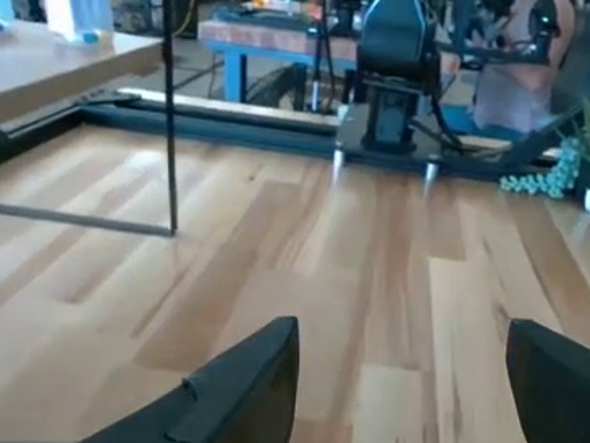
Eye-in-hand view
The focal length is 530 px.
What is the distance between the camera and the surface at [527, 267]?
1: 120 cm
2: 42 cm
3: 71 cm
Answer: 2
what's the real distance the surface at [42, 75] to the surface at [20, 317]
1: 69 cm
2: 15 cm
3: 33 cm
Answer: 2
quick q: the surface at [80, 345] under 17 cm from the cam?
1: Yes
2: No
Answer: 2
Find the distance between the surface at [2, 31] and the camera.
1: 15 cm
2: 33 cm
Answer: 2
